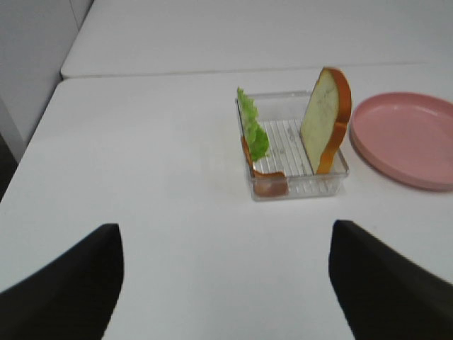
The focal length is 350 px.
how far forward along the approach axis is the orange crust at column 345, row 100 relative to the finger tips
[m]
Approximately 0.333 metres.
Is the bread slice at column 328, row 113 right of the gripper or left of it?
Right.
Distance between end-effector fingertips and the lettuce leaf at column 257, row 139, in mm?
Approximately 413 millimetres.
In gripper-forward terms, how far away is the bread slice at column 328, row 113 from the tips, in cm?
Approximately 35.8 centimetres.
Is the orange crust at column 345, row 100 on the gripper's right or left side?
Right.
